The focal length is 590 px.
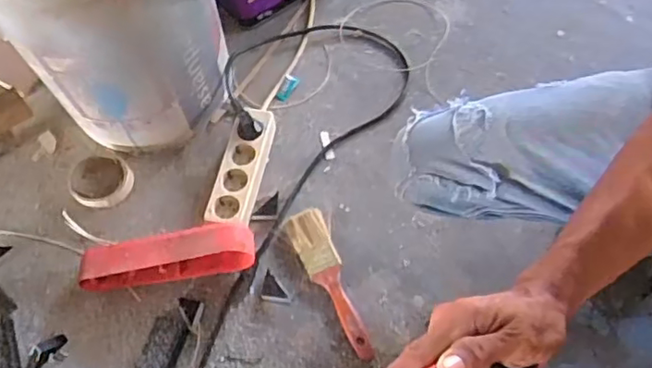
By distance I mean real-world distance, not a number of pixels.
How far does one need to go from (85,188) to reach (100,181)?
39mm

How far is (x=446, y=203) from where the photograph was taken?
65.9 centimetres

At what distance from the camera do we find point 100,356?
0.771m

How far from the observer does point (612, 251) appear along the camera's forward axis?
0.449 meters

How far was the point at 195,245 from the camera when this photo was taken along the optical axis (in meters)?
0.772

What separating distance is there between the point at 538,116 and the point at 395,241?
0.287 meters

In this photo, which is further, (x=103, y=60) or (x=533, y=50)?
(x=533, y=50)

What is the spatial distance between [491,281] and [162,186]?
1.626 ft

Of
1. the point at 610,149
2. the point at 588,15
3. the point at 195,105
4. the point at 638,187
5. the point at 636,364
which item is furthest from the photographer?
the point at 588,15

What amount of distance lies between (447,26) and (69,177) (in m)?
0.644

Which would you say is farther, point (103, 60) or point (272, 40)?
point (272, 40)

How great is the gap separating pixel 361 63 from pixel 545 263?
584 millimetres

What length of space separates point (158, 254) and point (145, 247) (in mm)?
23

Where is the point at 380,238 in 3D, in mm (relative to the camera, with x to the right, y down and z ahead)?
(75, 75, 830)

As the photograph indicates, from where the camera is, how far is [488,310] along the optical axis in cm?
41.2

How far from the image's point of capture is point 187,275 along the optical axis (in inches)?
31.49

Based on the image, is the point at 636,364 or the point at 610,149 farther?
the point at 636,364

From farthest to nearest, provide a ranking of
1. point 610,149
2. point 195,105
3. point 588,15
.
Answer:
point 588,15, point 195,105, point 610,149

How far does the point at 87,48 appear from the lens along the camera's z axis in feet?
2.313

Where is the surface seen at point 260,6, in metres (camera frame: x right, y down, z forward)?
(-0.111, -0.301, 1.014)

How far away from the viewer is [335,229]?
83.4cm

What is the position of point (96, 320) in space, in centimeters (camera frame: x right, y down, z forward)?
(-30.6, 18.2, 79.4)

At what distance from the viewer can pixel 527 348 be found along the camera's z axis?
404 millimetres
